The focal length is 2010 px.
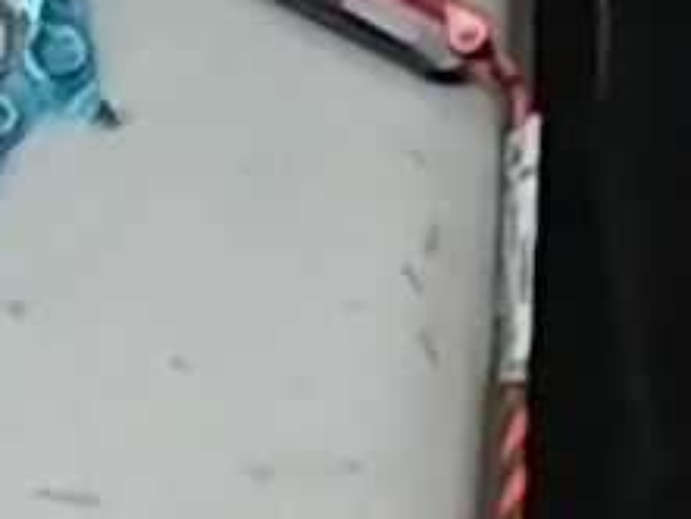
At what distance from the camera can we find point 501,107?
405mm

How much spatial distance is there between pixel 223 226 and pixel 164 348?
2.9 cm

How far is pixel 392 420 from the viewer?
0.37 m

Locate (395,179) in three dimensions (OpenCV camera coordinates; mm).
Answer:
(10, -16, 398)

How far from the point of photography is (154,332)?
15.04 inches

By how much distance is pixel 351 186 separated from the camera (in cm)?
39.7

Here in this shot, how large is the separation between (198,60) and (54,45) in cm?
3.0

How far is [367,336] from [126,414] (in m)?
0.05

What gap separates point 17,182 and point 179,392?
58 mm

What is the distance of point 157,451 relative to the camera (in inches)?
14.52

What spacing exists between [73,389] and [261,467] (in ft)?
0.13

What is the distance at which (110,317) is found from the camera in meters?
0.38

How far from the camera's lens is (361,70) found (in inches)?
16.18

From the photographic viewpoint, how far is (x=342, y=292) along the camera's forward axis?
0.38 m

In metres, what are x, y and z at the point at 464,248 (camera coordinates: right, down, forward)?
(0.023, -0.002, 0.392)

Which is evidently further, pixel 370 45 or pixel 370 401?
pixel 370 45

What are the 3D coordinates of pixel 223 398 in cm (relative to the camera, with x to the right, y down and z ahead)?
(-2.3, 2.6, 37.5)

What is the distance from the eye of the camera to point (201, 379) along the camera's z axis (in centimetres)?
37.7

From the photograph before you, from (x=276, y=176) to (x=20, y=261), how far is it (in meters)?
0.05
